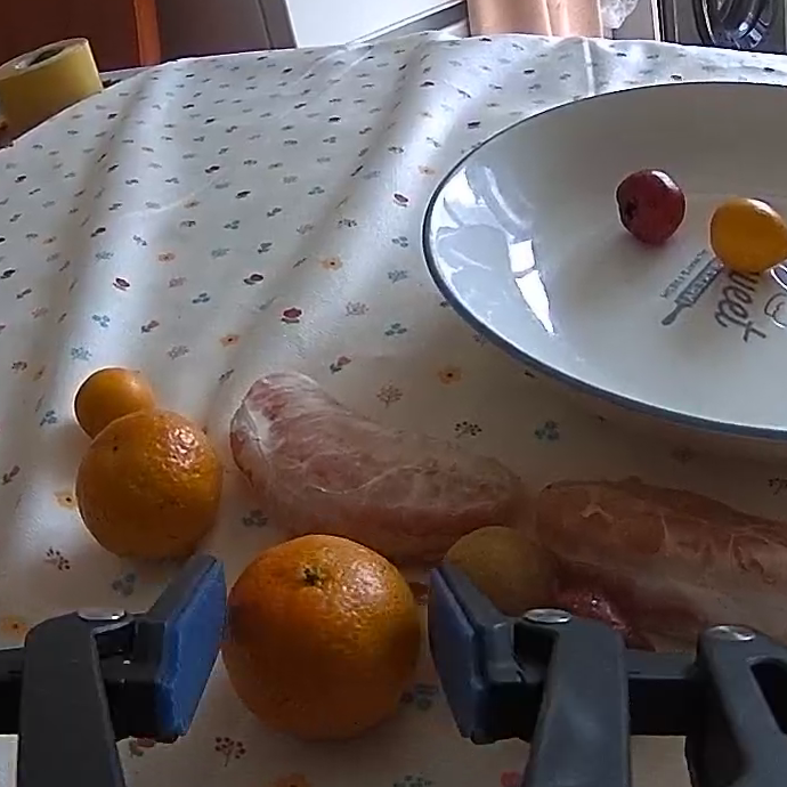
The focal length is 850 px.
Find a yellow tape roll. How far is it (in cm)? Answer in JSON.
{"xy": [56, 75], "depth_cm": 57.0}
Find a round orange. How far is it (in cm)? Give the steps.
Location: (151, 477)
Opposite edges: (148, 410), (148, 557)
Size in the image = 557 - 410 = 147 px
Physical size ≈ 3.9 cm
Depth = focal length * physical size / size in the image = 850 * 3.9 / 147 = 22.6 cm
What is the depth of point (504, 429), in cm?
23.6
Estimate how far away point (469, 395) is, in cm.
24.9
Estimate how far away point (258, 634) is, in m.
0.155
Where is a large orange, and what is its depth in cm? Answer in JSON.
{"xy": [322, 631], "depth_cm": 15.2}
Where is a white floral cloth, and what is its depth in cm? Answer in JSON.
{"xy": [214, 225], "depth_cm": 38.1}
